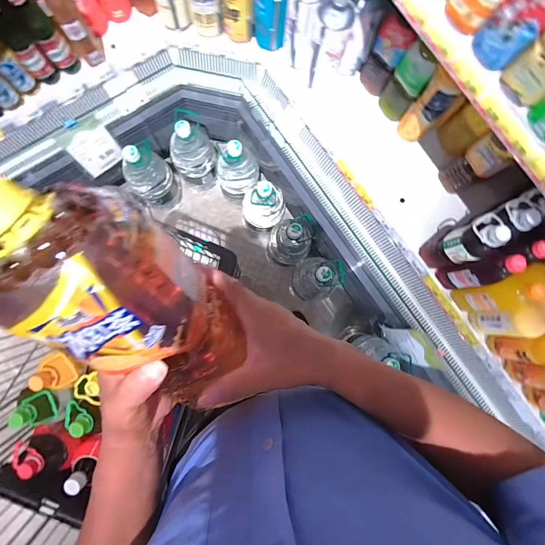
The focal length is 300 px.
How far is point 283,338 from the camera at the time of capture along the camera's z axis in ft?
0.929

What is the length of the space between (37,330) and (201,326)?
106 millimetres

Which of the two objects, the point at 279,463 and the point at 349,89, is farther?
the point at 349,89

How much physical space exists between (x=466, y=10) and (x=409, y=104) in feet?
1.179

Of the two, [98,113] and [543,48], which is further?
[98,113]

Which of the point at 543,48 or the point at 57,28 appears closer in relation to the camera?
the point at 543,48

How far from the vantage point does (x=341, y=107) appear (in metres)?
1.015

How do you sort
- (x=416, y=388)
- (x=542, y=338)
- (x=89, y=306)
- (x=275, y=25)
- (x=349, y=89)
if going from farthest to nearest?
1. (x=349, y=89)
2. (x=275, y=25)
3. (x=542, y=338)
4. (x=416, y=388)
5. (x=89, y=306)

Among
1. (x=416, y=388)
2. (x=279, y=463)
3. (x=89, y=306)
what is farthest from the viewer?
(x=416, y=388)

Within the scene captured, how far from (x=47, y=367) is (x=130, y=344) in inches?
20.27

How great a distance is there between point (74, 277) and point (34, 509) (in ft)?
2.368

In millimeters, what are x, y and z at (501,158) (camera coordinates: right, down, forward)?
(592, -295, 767)

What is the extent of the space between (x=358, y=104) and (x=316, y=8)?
31.4 cm

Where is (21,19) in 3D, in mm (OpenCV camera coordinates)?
(-641, -645, 756)

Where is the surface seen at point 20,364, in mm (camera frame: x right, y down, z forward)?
(-544, 199, 638)

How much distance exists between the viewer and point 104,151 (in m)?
1.001

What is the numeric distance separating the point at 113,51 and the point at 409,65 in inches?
35.63

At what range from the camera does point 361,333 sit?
126.4 cm

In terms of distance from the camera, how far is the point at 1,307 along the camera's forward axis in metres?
0.176

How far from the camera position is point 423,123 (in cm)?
88.7

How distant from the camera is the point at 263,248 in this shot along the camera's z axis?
1.291 m

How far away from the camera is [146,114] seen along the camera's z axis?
1.012 metres

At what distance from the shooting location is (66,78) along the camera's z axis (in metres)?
0.916
